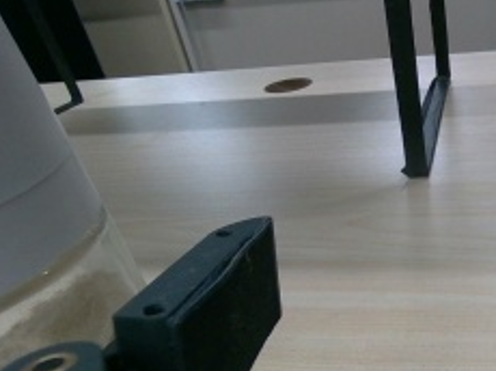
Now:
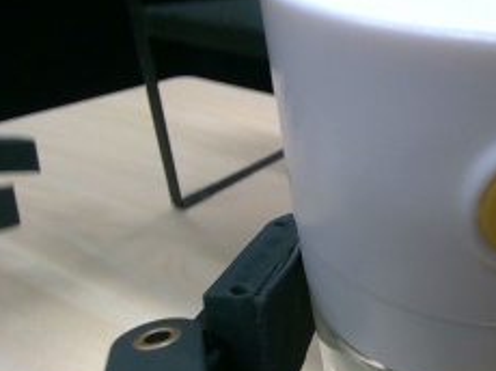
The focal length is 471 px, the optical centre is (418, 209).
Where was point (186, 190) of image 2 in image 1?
out of view
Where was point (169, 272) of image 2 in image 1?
out of view
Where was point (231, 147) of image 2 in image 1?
out of view
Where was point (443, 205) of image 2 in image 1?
out of view
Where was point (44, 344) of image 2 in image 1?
out of view
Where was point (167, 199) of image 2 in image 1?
out of view
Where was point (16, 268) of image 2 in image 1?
out of view
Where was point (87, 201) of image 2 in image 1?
out of view
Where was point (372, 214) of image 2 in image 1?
out of view
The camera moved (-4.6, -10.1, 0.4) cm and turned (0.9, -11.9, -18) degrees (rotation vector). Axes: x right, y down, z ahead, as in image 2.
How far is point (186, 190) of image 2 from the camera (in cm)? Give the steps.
Same point in image 1: out of view, so can't triangulate
Estimated depth ≈ 36.7 cm
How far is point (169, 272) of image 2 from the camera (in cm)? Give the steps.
Same point in image 1: out of view, so can't triangulate
Estimated depth ≈ 28.5 cm
